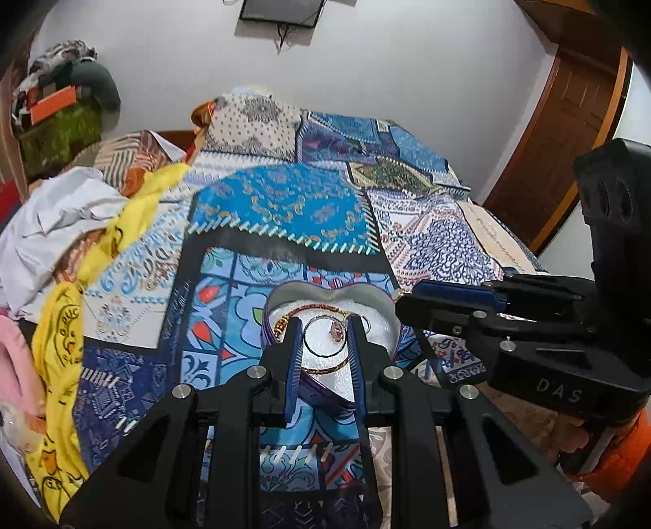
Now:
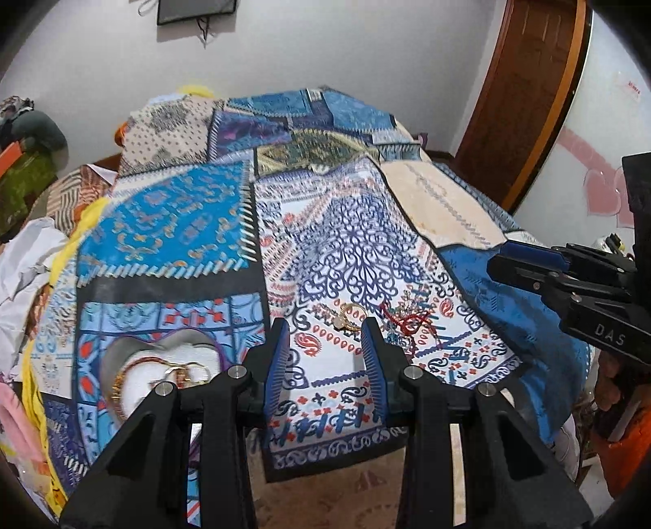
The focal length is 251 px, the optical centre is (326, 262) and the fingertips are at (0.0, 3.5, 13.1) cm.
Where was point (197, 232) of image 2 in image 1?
[326, 217]
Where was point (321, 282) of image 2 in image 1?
[447, 270]
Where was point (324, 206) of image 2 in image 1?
[427, 223]
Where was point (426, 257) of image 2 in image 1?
[498, 271]
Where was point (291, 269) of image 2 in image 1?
[411, 262]
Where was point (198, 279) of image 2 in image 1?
[333, 254]
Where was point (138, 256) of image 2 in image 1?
[276, 221]
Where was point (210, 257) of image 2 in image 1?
[343, 239]
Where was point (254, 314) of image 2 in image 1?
[388, 289]
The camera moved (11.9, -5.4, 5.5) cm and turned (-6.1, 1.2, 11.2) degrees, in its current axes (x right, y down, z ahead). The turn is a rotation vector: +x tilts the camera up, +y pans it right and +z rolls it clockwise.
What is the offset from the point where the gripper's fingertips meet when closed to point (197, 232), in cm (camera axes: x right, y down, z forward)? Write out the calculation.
Match in image 1: (326, 217)
Lens distortion: too large to triangulate
Depth: about 24.1 cm
Right of the camera: about -13.8 cm
Down from the camera: about -3.2 cm
Offset = (right, down, depth) - fingertips = (-13.8, -3.2, 24.1) - (0.0, 3.5, 13.1) = (-13.8, -6.7, 11.0) cm
Would the fingertips close on that exact spot? no
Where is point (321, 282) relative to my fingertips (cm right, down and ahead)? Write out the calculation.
Match in image 1: (447, 270)
Lens distortion: too large to triangulate
Depth: about 17.9 cm
Right of the camera = (x - centre x) * depth / focal length = (321 - 326) * 17.9 / 251 = -0.4 cm
Down from the camera = (y - centre y) * depth / focal length = (282 - 262) * 17.9 / 251 = 1.4 cm
Offset = (right, down, depth) - fingertips = (-0.4, 1.4, 17.9) - (0.0, 3.5, 13.1) = (-0.4, -2.1, 4.8) cm
Would the fingertips close on that exact spot? no
